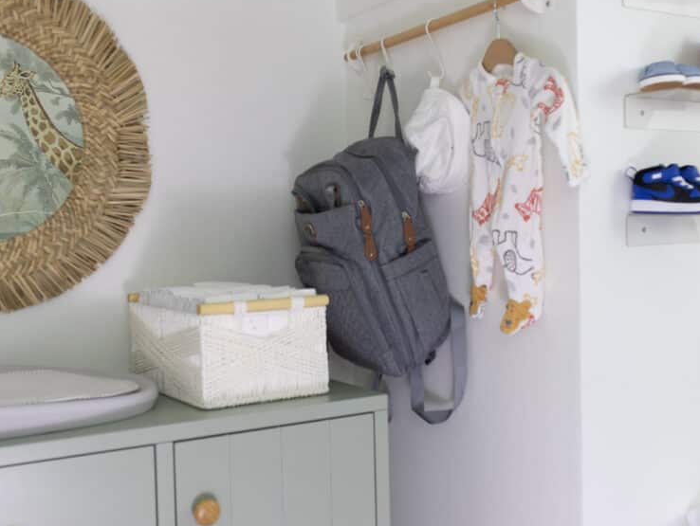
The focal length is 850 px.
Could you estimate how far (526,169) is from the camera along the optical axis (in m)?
1.65

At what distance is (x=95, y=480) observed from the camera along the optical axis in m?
1.46

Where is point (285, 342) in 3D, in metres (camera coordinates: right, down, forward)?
(-0.13, 0.16, 1.70)

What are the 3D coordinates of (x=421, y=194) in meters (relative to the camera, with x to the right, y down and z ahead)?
(0.17, -0.16, 2.02)

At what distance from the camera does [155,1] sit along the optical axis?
2.07 meters

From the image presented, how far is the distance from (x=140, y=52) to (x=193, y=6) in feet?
0.62

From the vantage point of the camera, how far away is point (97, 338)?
6.63 ft

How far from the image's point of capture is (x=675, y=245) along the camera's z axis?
1722 millimetres

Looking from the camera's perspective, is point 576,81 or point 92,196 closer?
point 576,81

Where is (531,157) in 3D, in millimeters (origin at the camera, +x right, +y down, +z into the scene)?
(350, -203, 1647)

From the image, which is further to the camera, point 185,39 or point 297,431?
point 185,39

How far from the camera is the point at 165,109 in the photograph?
2.09 m

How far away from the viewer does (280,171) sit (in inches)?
88.3

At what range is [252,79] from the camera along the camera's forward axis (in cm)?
220

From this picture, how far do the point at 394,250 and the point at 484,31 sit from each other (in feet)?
1.68

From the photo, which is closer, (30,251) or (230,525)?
(230,525)

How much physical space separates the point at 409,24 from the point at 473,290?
0.71 m

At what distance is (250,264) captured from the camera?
2213 mm

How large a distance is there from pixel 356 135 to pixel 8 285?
3.16 feet

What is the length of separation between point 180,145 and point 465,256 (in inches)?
29.8

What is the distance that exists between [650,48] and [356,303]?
0.79 metres
